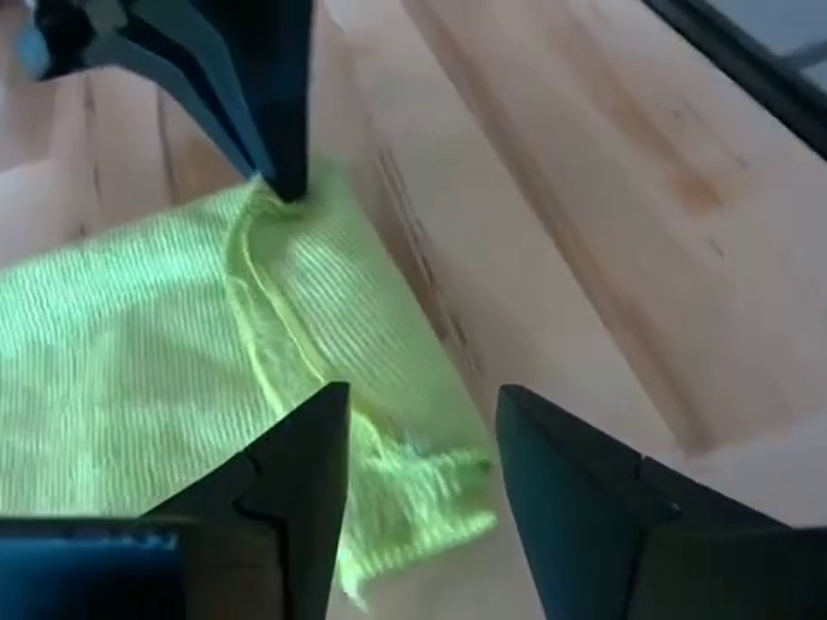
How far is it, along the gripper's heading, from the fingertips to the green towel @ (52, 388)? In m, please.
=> 0.066 m
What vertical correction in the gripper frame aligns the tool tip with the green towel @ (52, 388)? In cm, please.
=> Down: 2.9 cm
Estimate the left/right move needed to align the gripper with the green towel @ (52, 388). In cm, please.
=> Left: 11.9 cm
